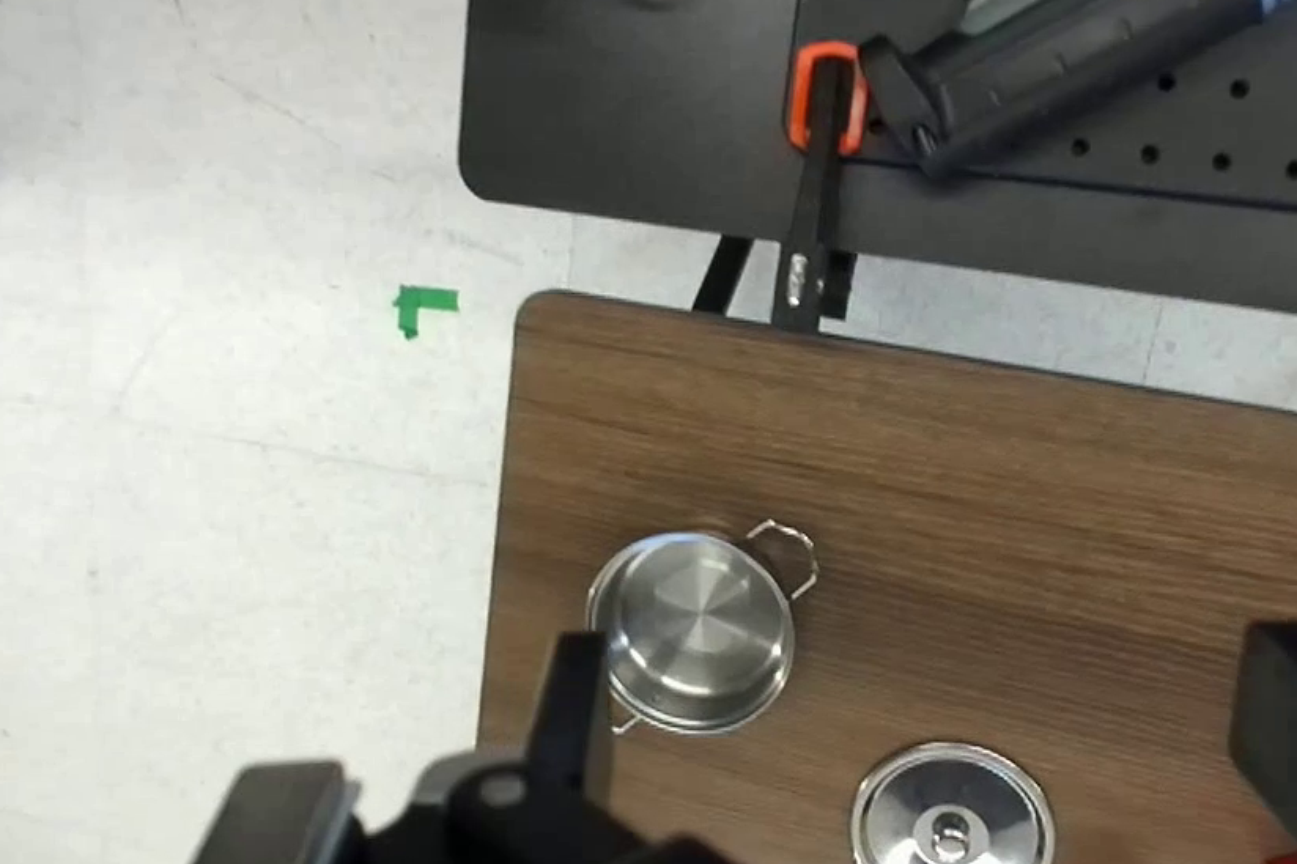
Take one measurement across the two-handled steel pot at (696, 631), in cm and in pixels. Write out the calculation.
Physical size ≈ 10.1 cm
Opposite edges: (690, 532), (690, 735)
Apparent size = 735 - 532 = 203 px
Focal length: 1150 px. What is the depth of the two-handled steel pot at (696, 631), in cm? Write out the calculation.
Depth = focal length · physical size / apparent size = 1150 · 10.1 / 203 = 57.2 cm
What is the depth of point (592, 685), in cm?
13.8
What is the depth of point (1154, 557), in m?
0.52
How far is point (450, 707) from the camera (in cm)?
152.8
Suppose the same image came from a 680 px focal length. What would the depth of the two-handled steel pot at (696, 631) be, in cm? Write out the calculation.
Depth = focal length · physical size / apparent size = 680 · 10.1 / 203 = 33.8 cm
